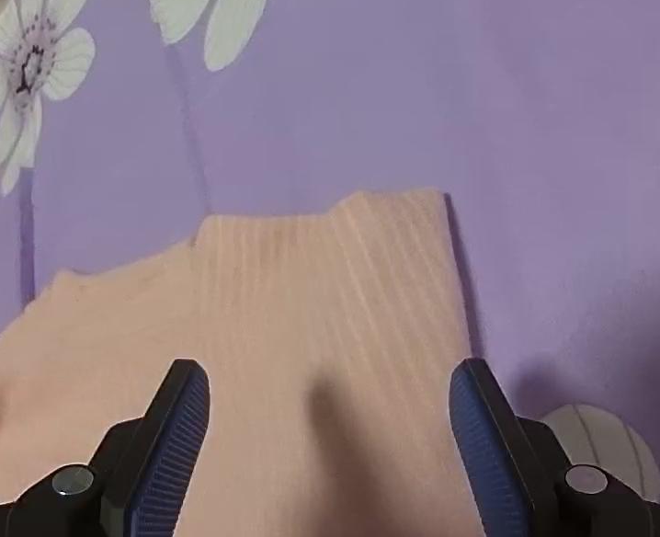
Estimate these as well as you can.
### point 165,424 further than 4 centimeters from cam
yep

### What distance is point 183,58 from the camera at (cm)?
The distance from the camera to point 183,58 is 34.0 centimeters.

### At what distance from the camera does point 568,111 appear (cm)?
The camera is separated from point 568,111 by 17.3 centimeters.

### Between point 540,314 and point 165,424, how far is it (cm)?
The distance separating point 165,424 and point 540,314 is roughly 11.0 centimeters.

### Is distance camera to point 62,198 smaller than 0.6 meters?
yep

